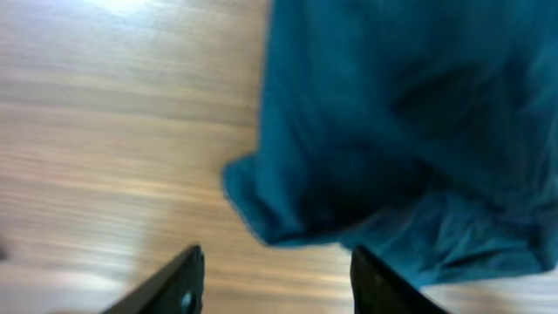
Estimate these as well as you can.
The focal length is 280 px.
The sideways correction needed to align the end effector with the navy fabric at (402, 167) is 7.8 cm right.
The forward offset of the navy fabric from the gripper's fingertips along the approach axis is 8.8 cm.
